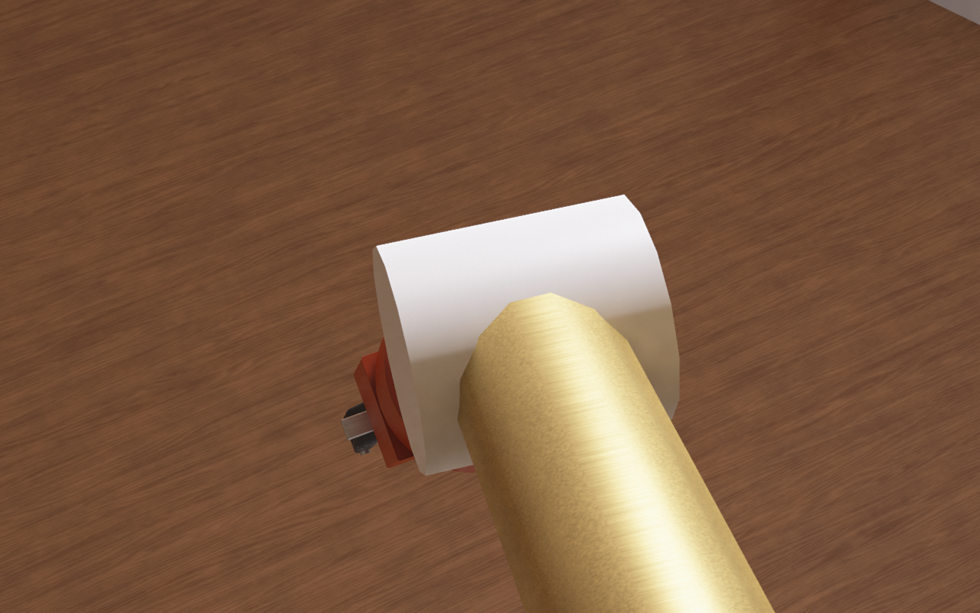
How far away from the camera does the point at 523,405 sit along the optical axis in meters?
0.425

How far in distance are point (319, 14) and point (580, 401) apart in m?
2.281

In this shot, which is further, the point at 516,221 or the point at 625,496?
the point at 516,221

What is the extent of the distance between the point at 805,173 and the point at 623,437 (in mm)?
2037

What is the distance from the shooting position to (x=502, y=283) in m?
0.461

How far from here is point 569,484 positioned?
394mm

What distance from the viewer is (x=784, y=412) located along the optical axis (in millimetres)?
2115

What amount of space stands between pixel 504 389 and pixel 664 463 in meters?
0.054

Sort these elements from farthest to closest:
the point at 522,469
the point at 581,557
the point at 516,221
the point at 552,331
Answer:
the point at 516,221 > the point at 552,331 > the point at 522,469 > the point at 581,557

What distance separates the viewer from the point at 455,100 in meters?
2.495

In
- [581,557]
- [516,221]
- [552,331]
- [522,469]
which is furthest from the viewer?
[516,221]

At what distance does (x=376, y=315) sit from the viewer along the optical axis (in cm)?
223.0

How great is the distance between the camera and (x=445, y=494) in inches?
80.52

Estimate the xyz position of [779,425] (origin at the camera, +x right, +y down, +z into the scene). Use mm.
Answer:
(368, 151, 2102)

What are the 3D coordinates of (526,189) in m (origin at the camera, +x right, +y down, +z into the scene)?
(0.052, -0.168, 2.374)

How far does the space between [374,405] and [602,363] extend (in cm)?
20.1

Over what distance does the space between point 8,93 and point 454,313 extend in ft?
7.266

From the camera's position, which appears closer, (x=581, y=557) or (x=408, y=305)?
(x=581, y=557)

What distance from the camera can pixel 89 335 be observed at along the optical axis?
7.277ft

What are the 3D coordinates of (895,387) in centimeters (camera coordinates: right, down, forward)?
(52.4, 10.4, 213.7)

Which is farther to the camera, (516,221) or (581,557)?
(516,221)

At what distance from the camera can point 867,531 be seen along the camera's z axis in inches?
78.73

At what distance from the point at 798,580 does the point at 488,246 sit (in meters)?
1.570
